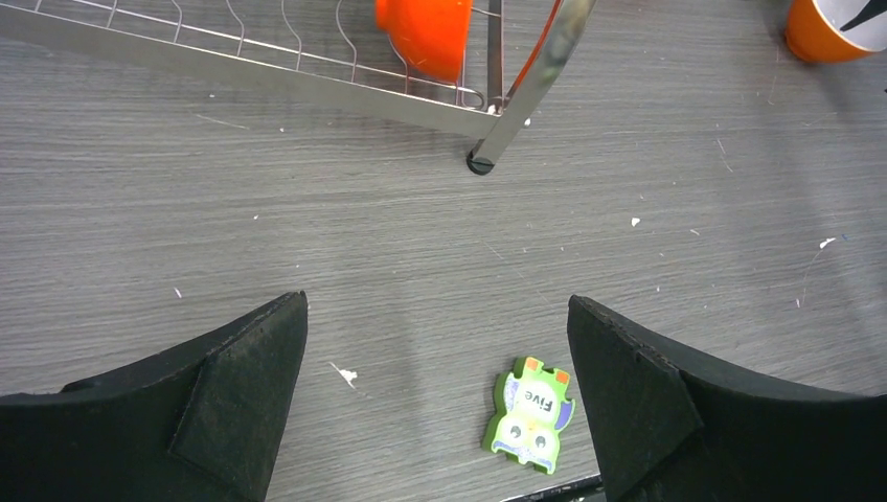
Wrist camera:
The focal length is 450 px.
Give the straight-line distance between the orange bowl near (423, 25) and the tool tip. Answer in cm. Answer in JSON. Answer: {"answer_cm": 20.8}
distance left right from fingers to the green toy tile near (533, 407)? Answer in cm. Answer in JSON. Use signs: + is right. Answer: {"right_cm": 6.5}
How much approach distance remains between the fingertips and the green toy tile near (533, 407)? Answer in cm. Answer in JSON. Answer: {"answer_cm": 3.6}
